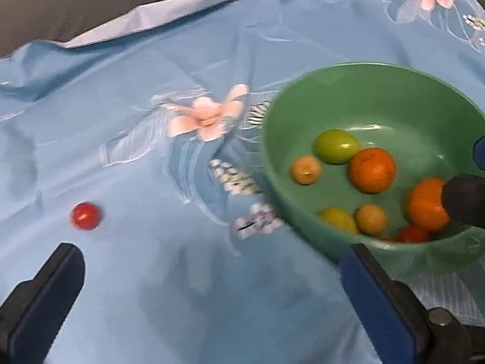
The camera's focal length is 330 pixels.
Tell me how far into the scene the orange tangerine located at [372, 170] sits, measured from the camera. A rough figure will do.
259 mm.
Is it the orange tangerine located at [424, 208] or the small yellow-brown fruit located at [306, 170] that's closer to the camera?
The orange tangerine.
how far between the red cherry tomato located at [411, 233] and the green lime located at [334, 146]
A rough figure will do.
109 mm.
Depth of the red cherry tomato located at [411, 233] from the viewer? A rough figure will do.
222 mm.
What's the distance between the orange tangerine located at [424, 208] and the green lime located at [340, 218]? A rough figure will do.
72 mm.
